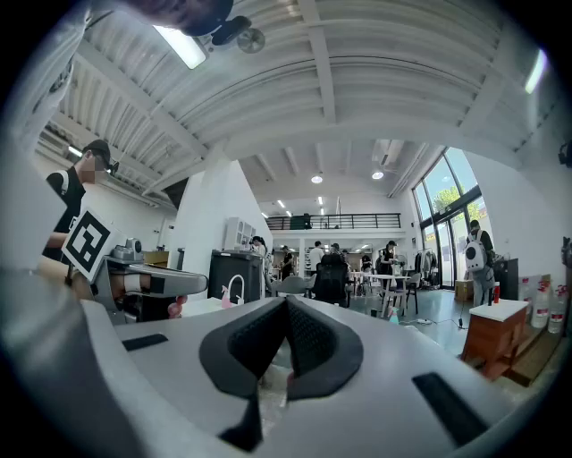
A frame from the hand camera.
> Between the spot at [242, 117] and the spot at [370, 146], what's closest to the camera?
That would be the spot at [242, 117].
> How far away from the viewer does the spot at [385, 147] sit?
I'd estimate 3.62 m.
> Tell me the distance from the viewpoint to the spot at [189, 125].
The spot at [189, 125] sits about 1.31 m away.
